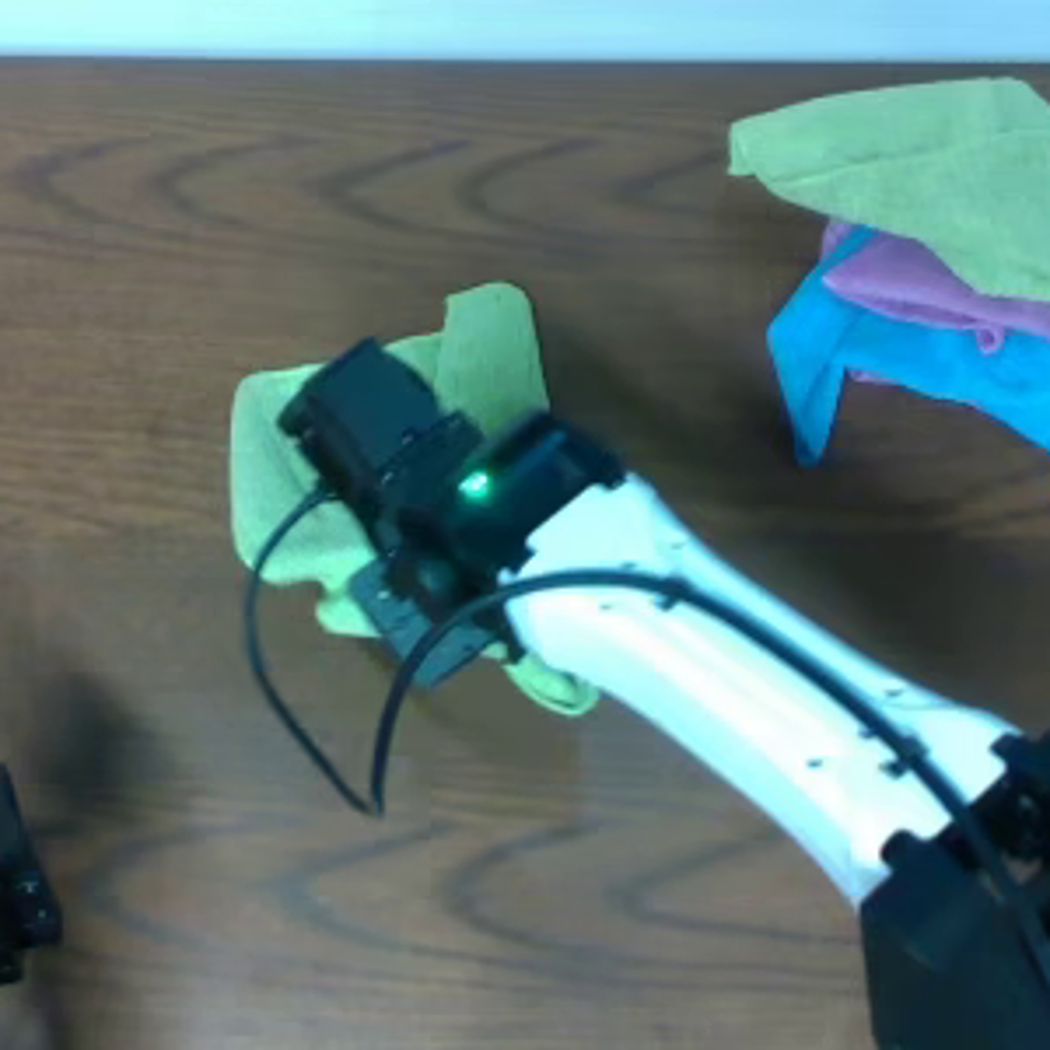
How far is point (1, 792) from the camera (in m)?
0.754
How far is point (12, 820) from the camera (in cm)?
73.1
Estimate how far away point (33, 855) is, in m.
0.715
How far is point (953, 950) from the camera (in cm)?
43.6
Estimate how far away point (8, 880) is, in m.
0.725
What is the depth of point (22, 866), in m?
0.720
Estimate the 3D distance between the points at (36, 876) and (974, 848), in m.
0.426
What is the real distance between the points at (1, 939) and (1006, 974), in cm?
44.3
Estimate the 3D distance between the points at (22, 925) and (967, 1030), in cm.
45.2
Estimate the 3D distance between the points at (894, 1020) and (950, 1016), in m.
0.042
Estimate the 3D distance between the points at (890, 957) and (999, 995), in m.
0.032
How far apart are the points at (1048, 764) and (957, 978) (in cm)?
6.8
